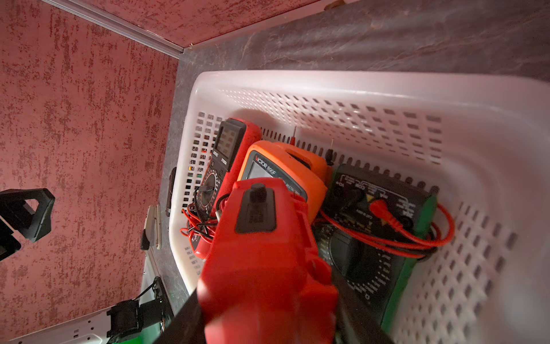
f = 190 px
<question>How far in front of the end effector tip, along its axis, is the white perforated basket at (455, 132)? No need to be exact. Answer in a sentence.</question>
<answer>The white perforated basket lies ahead of the gripper tips, along the gripper axis, by 4 centimetres.</answer>
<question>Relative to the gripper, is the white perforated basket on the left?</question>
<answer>nope</answer>
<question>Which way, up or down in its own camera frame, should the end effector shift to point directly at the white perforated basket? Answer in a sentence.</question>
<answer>For the jaws to point directly at the white perforated basket, the camera frame direction is up.</answer>
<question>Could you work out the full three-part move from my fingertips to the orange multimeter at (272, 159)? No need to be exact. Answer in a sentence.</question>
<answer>Along the gripper's own axes, the orange multimeter is offset from the fingertips by 0 centimetres to the left, 2 centimetres up and 10 centimetres forward.</answer>
